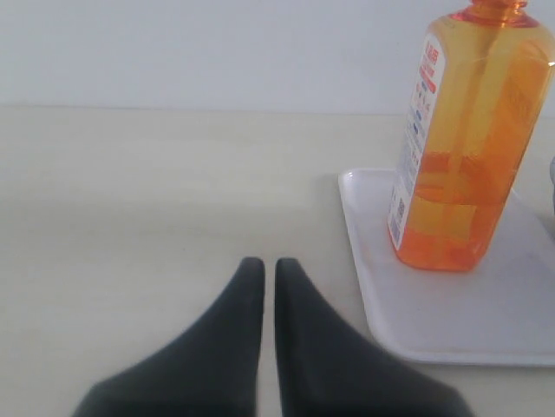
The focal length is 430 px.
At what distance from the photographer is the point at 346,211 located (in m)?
0.45

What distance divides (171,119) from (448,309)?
18.02 inches

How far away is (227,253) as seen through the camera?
39.8 cm

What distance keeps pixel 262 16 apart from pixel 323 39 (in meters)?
0.09

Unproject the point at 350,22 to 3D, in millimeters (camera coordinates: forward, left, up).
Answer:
(576, -101, 224)

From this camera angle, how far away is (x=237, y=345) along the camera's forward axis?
2.75 inches

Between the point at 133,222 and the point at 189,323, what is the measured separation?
0.477 ft

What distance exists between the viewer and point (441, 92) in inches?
12.37

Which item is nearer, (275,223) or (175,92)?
(275,223)

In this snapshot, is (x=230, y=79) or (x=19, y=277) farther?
(x=230, y=79)

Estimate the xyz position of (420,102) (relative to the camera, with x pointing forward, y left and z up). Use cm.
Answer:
(35.1, -11.9, 7.1)

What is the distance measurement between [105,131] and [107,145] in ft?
0.14

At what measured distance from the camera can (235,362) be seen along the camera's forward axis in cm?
6.4

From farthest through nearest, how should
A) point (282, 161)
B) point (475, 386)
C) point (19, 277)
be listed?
point (282, 161) → point (19, 277) → point (475, 386)

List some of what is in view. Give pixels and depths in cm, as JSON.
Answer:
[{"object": "white tray", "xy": [451, 322], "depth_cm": 33.8}]

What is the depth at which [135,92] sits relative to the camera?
62.8 cm

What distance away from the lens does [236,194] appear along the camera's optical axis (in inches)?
18.86

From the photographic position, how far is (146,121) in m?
0.63
